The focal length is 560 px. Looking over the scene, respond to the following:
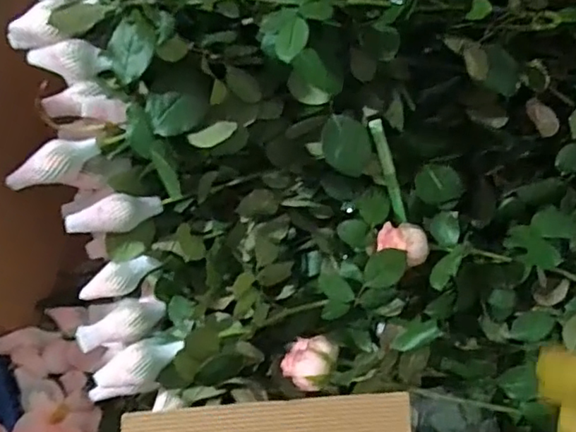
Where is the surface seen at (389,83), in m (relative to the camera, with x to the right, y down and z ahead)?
(0.103, -0.135, 0.569)

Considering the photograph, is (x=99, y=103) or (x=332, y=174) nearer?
(x=99, y=103)

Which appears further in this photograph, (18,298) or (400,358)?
(18,298)

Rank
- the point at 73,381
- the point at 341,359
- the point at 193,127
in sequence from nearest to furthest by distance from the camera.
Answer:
1. the point at 193,127
2. the point at 341,359
3. the point at 73,381

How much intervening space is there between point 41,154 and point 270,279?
0.24 m

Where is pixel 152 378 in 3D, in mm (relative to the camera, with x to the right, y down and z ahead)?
(-131, 157, 551)

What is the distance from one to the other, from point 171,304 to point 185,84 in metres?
0.22

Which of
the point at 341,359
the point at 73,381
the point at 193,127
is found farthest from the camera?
the point at 73,381

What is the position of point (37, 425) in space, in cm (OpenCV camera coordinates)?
(-25.9, 21.7, 59.8)

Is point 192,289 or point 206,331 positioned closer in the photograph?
point 206,331

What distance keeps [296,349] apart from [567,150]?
0.36 meters

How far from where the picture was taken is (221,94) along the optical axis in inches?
19.85

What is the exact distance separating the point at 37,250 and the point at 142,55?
1.054 feet

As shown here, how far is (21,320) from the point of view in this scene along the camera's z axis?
68.1cm

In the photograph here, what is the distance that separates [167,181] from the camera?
20.07 inches

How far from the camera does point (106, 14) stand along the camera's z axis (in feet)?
1.72

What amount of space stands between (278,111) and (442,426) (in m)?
0.35

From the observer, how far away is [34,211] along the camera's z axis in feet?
2.19

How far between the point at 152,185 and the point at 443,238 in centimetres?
29.8

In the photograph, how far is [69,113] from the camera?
1.798 feet

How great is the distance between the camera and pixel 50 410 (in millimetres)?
603

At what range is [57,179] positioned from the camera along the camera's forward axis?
0.52 meters

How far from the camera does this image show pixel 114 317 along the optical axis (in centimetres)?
56.8
